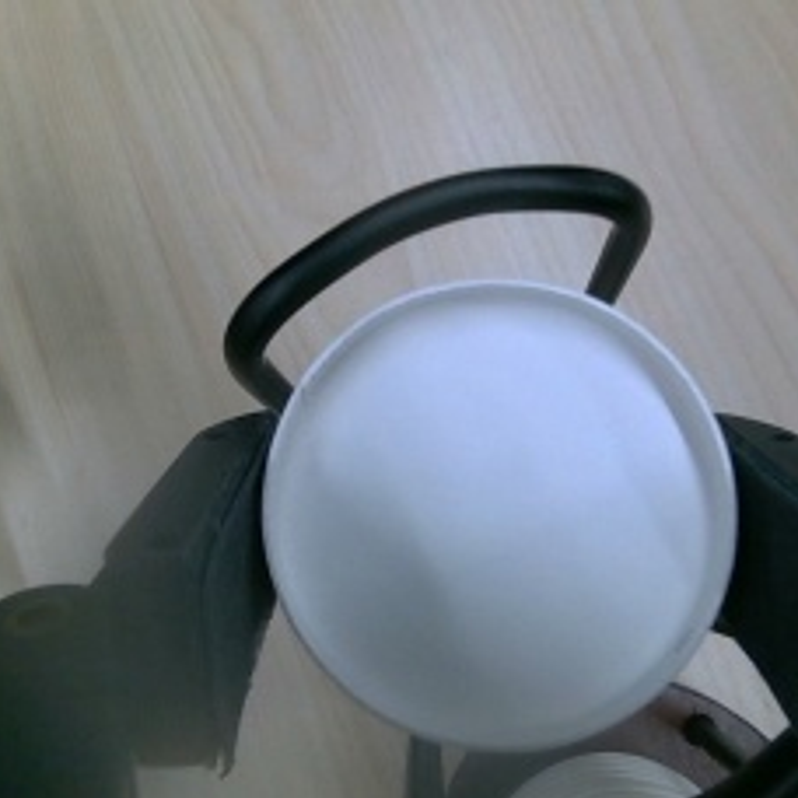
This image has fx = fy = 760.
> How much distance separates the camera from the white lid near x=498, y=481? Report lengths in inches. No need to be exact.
3 inches.
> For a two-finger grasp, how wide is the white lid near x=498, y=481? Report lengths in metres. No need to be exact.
Somewhere near 0.05 metres.
